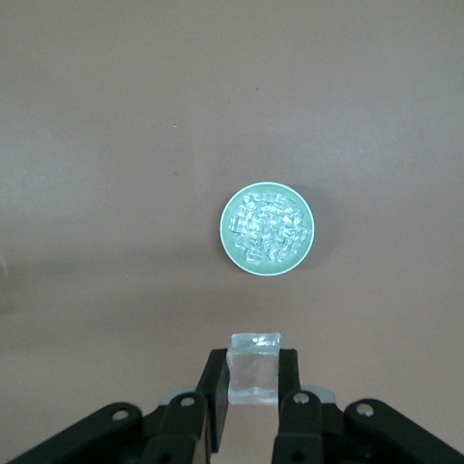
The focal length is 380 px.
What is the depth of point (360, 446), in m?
0.103
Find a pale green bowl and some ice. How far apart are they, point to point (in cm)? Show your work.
Pale green bowl: at (268, 268), depth ≈ 55.9 cm
Ice: at (252, 355), depth ≈ 14.2 cm
Offset in the image plane ≈ 0.7 cm
Depth offset = 55.9 - 14.2 = 41.7 cm
Total distance = √(offset in the image plane² + depth offset²) = √(0.7² + 41.7²) = 41.7 cm
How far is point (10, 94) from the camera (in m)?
0.565
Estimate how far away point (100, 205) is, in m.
0.583
